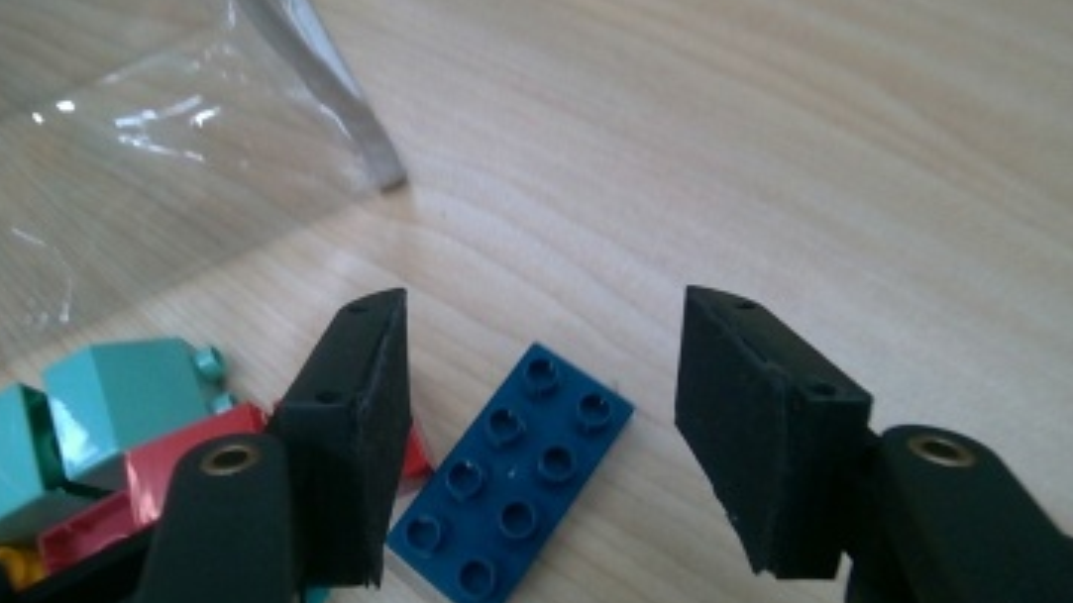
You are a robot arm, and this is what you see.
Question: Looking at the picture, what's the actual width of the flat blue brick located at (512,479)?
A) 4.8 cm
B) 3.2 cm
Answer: B

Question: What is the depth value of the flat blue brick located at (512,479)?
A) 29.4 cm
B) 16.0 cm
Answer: B

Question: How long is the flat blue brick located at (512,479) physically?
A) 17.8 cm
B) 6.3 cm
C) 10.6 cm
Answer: B

